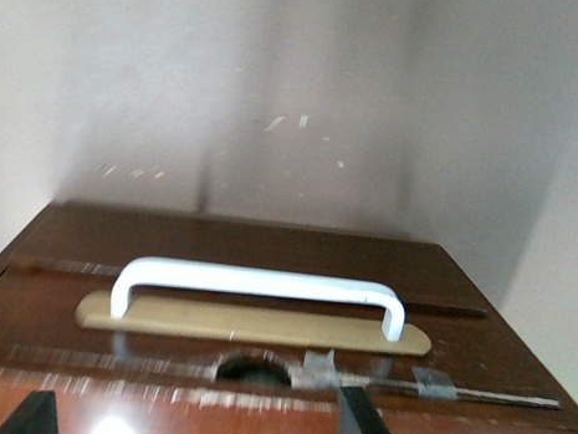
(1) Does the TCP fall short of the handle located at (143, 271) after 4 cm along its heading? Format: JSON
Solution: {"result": true}
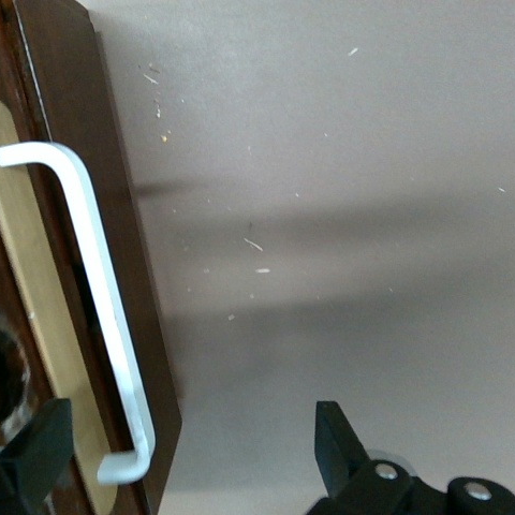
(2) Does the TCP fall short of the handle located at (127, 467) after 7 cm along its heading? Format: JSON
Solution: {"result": false}
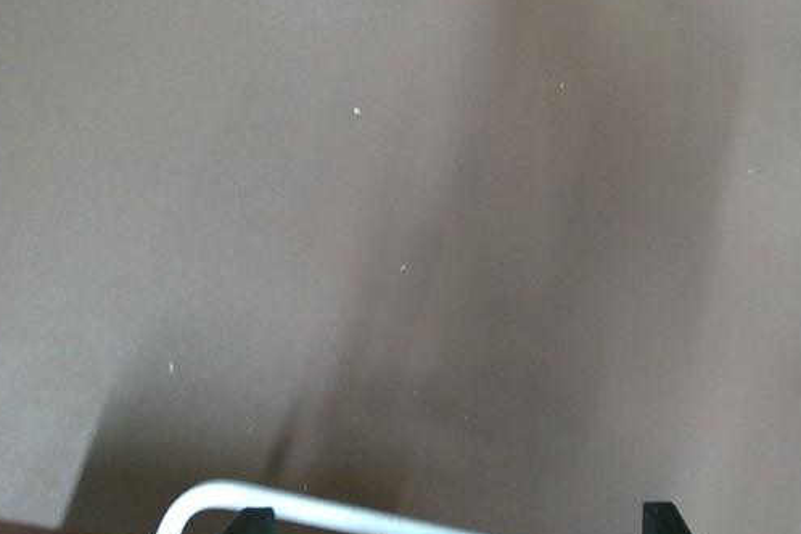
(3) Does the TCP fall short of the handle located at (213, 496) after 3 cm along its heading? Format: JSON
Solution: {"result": true}
